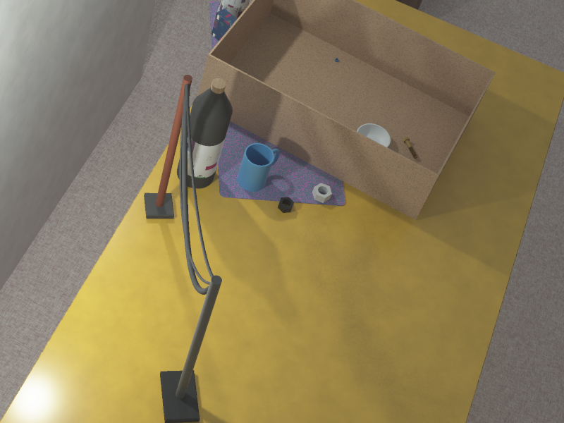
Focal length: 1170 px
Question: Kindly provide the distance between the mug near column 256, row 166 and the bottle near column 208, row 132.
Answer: Roughly 0.17 metres.

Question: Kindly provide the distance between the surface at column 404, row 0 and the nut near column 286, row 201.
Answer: Roughly 1.65 metres.

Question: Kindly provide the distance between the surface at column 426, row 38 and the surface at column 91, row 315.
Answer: Roughly 1.10 metres.

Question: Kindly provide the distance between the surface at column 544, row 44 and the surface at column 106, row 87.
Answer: Roughly 1.79 metres.

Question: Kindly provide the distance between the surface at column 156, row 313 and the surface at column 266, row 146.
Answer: Roughly 0.48 metres.

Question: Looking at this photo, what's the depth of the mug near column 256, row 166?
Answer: The camera is 2.64 metres from the mug near column 256, row 166.

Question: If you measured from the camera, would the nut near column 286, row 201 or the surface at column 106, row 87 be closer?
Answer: The nut near column 286, row 201 sits closer.

